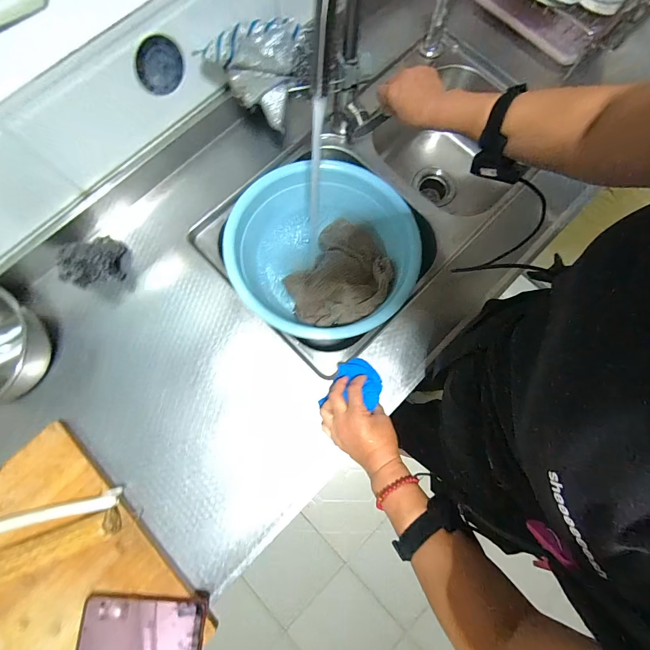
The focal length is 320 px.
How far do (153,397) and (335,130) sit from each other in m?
0.600

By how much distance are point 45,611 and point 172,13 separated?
834mm

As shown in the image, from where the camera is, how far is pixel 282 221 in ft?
2.191

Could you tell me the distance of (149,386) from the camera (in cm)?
52.0

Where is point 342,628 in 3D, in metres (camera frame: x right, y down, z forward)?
(0.060, 1.035, 1.089)

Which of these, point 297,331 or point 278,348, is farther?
point 278,348

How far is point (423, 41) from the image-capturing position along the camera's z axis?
2.154 ft

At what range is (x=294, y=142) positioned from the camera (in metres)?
0.615

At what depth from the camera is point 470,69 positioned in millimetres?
661

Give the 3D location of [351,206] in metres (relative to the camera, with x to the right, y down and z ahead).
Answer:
(0.054, -0.246, 0.665)

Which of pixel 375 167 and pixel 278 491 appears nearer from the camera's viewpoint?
pixel 278 491

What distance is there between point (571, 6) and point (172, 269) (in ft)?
2.836

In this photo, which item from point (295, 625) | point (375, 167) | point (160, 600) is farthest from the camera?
point (295, 625)

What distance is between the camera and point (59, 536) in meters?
0.435

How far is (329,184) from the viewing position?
0.646 m

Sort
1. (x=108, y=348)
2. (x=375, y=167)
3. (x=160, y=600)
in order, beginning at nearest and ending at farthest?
(x=160, y=600), (x=108, y=348), (x=375, y=167)

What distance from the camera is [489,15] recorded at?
25.16 inches

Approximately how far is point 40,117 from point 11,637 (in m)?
0.690

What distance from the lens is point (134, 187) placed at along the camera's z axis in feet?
1.877

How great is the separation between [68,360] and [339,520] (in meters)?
1.035

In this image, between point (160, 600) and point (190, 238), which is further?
point (190, 238)

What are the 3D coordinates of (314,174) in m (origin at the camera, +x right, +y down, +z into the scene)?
(-0.021, -0.296, 0.627)

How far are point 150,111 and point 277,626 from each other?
149.6cm
